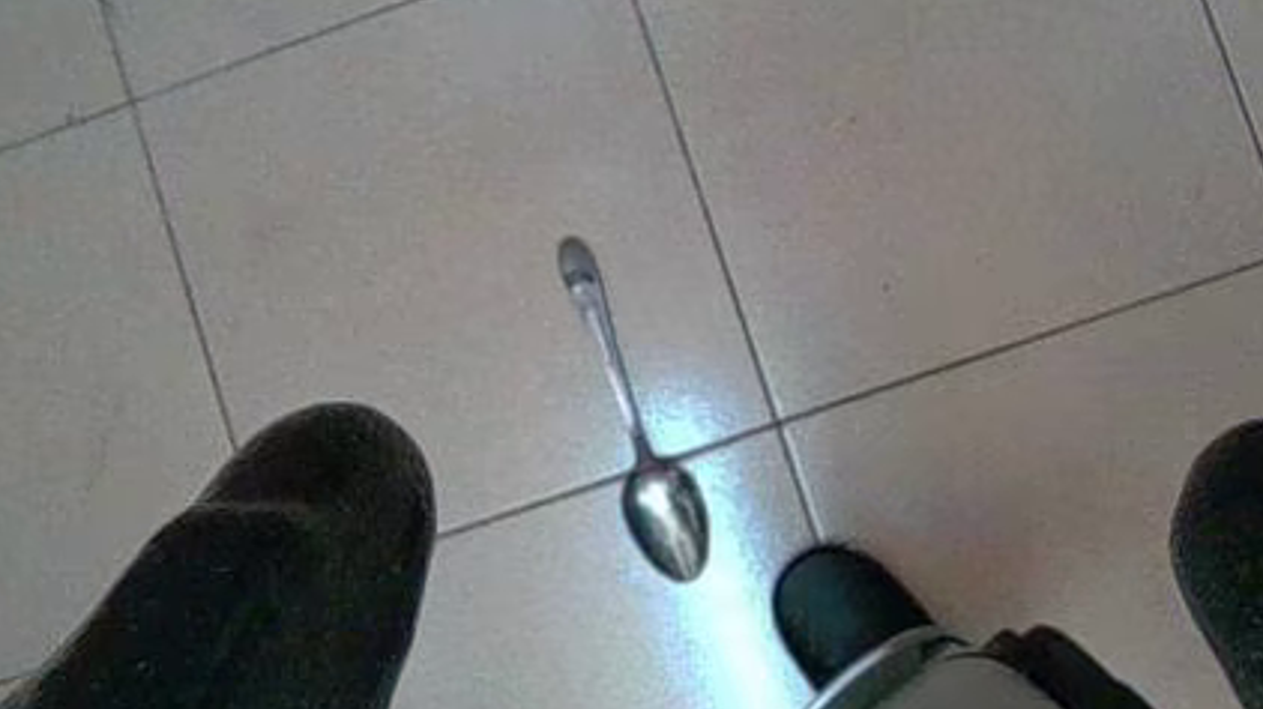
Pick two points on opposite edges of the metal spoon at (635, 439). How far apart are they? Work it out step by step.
Physical size ~ 19.6 cm
Opposite edges: (558, 246), (693, 582)
Apparent size = sqrt((693 - 558)**2 + (582 - 246)**2) = 362 px
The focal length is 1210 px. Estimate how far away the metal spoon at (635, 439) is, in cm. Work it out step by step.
Depth = focal length * physical size / apparent size = 1210 * 19.6 / 362 = 65.5 cm
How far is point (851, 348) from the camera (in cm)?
64.6
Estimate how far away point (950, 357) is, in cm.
64.2
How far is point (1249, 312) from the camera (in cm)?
62.9
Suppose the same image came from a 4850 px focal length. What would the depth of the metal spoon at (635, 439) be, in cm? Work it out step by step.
Depth = focal length * physical size / apparent size = 4850 * 19.6 / 362 = 262.6 cm
